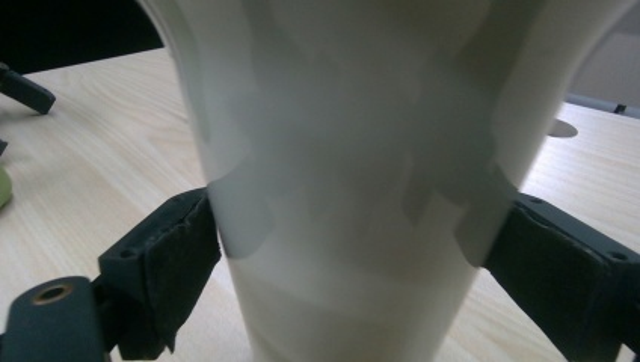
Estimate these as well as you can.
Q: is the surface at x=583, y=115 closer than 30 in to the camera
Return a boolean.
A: True
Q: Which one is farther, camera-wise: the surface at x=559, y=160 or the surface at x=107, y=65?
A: surface at x=107, y=65
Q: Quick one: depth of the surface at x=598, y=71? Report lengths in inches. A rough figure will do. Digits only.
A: 48
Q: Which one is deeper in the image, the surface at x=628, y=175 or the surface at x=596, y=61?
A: surface at x=596, y=61
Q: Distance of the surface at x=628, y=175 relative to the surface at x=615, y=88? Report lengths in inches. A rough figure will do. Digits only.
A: 51
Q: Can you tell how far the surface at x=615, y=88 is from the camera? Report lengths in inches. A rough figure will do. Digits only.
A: 47
